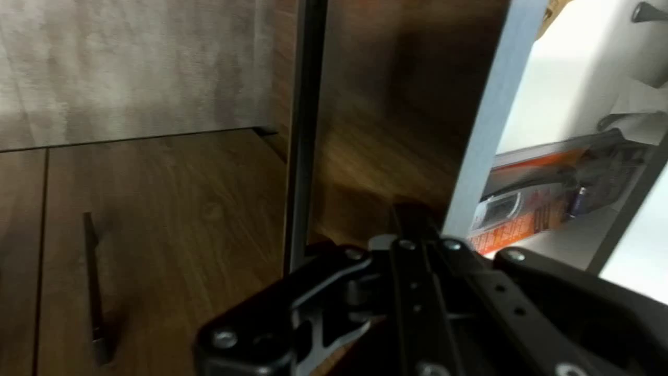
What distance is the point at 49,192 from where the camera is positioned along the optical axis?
586 millimetres

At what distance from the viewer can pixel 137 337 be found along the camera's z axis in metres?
0.382

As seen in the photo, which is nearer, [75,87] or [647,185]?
[647,185]

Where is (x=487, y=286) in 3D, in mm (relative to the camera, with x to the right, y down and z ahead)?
(39, 25, 97)

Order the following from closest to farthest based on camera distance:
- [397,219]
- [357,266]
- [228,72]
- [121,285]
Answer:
1. [357,266]
2. [397,219]
3. [121,285]
4. [228,72]

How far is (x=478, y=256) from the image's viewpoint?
12.5 centimetres

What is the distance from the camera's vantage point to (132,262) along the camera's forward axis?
472 mm

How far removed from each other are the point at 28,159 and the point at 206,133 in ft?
1.031

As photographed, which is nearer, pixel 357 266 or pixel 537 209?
pixel 357 266

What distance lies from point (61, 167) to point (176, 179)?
195 mm

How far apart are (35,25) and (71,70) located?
0.087 meters

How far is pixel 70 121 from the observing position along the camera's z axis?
0.777 meters

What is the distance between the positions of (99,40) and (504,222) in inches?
31.11

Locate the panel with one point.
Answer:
[402,115]

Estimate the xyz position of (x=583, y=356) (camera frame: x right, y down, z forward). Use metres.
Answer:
(0.047, 0.032, 0.073)

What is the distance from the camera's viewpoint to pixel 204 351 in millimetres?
81

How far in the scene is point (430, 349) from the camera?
73 millimetres

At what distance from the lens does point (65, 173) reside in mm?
639
